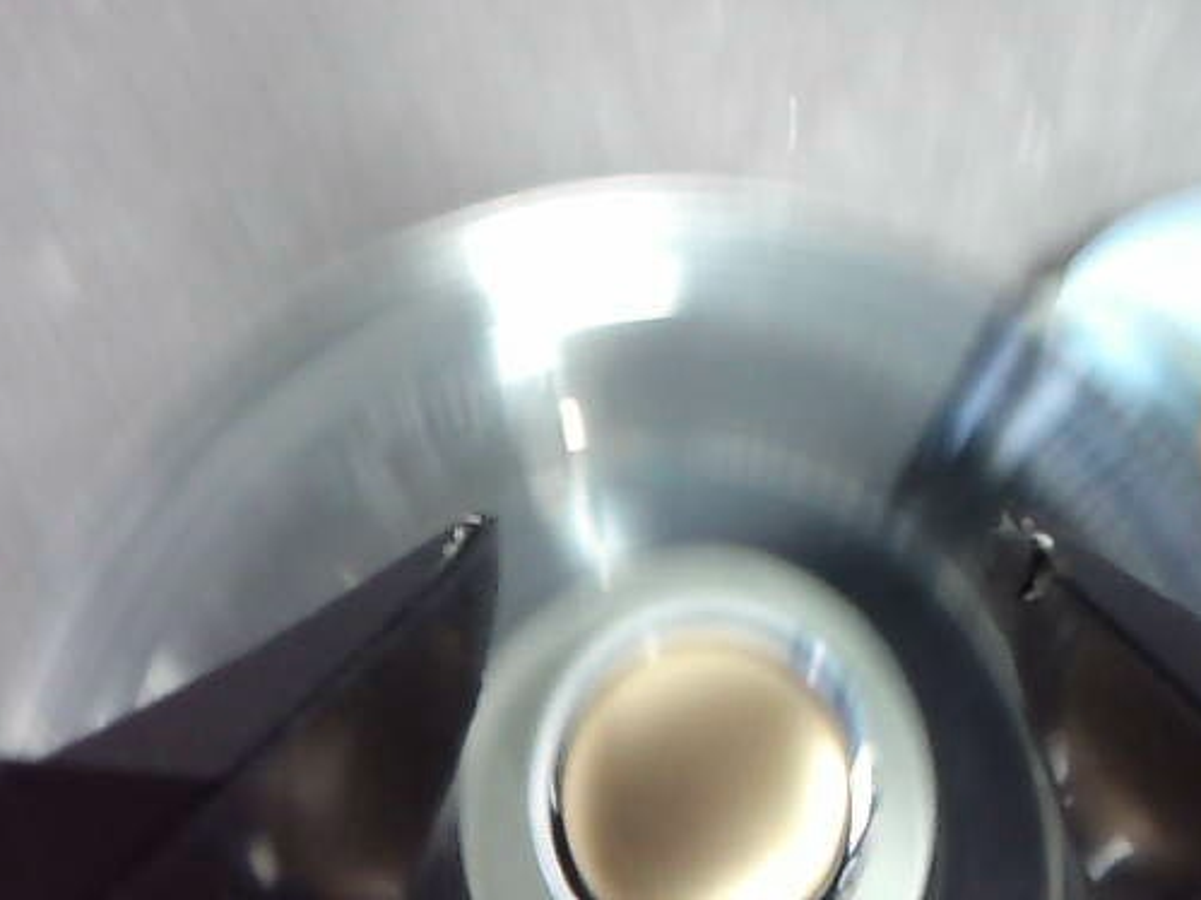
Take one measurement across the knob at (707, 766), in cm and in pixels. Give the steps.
True span ≈ 3.8 cm
Edges: (561, 766), (848, 766)
Apparent span = 848 - 561 = 287 px
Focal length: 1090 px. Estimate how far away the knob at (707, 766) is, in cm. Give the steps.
Distance = focal length · true span / apparent span = 1090 · 3.8 / 287 = 14.4 cm
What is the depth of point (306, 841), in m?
0.086
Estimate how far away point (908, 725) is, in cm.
17.7
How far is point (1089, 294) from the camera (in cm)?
38.5
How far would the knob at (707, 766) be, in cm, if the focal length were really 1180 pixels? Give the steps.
Distance = focal length · true span / apparent span = 1180 · 3.8 / 287 = 15.6 cm
